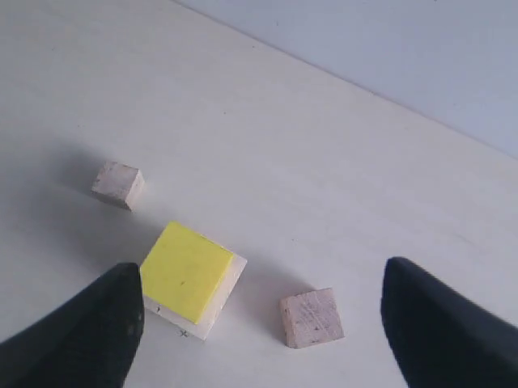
- The medium pale wood cube seen at (312, 322) — left of the gripper or not?
- Nope
- Based on the wrist camera, what up or down move of the end effector aligns it with the medium pale wood cube seen at (312, 322)? No need to be exact. Reply in plain English.
- In the gripper's frame, the medium pale wood cube seen at (312, 322) sits relative to its pointing line, up or down, at 20cm down.
- Along the approach direction, how far must the gripper still advance to reach the medium pale wood cube seen at (312, 322)? No need to be exact. Reply in plain English.
- Counting only the direction the gripper points, the medium pale wood cube seen at (312, 322) is ahead of the jaw tips by 22cm.
